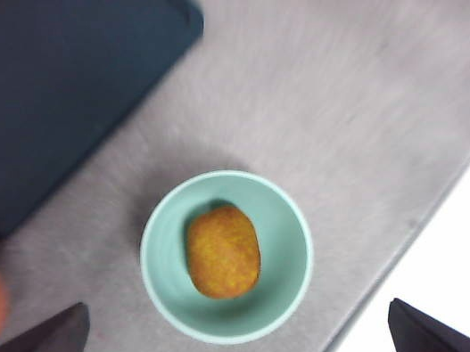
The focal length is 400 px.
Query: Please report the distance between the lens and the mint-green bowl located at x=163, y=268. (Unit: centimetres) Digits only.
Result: 30.7
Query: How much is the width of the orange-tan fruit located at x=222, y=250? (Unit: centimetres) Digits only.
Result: 5.5
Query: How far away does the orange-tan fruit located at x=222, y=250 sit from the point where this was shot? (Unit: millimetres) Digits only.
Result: 298
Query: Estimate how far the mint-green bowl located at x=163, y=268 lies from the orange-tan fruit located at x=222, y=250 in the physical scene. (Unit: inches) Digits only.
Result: 1.9
